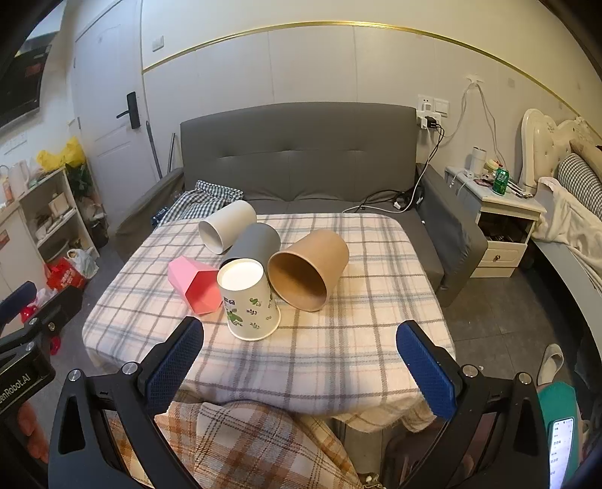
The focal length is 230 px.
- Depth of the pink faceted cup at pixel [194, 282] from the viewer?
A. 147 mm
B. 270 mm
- B
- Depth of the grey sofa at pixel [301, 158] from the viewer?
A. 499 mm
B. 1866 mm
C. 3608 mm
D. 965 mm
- D
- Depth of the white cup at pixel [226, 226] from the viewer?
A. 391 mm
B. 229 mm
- A
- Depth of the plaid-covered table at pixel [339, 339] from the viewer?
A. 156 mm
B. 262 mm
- B
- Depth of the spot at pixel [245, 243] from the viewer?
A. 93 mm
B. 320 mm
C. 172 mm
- B
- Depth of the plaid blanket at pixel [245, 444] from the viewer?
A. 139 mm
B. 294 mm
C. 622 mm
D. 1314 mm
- A
